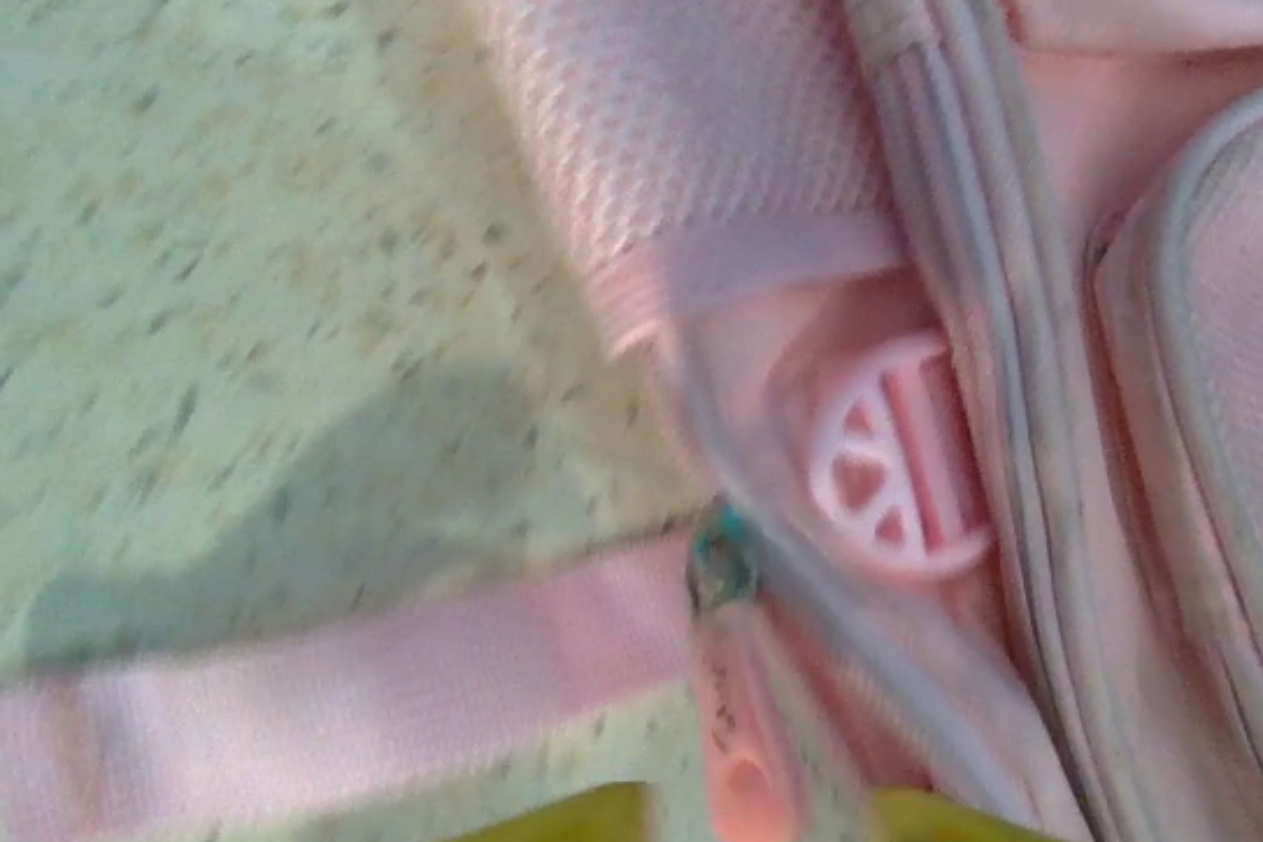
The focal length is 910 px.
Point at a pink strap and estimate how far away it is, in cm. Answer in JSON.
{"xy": [303, 691], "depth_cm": 13.7}
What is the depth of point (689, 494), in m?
0.16
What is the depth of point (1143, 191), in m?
0.13
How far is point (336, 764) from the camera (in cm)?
13.9
